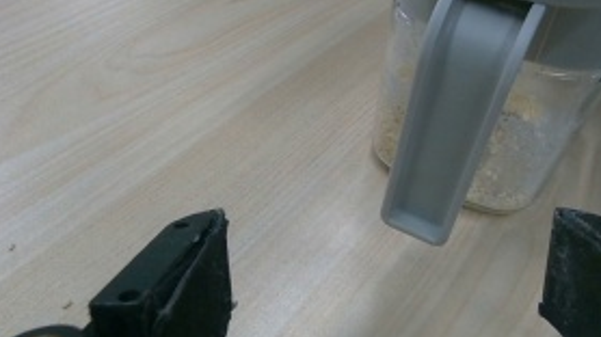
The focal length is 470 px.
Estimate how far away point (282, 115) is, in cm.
20.4
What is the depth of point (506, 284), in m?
0.161
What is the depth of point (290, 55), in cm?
23.4
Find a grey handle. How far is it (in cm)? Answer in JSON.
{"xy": [485, 24], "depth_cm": 10.6}
